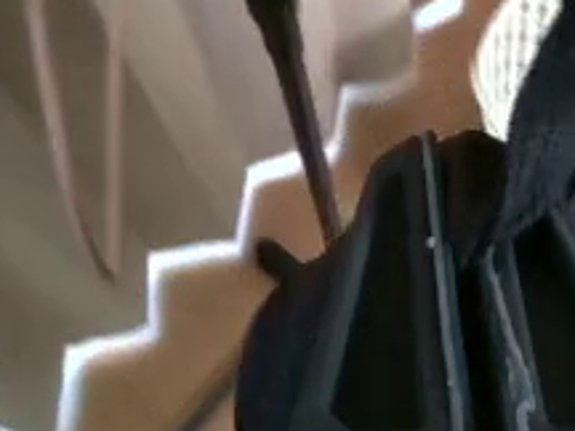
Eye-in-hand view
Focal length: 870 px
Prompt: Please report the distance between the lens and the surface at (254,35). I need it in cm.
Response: 112.4

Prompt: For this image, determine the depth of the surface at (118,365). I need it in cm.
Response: 135.7

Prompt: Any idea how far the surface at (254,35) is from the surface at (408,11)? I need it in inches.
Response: 12.0

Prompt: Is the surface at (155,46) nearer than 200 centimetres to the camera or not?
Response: yep

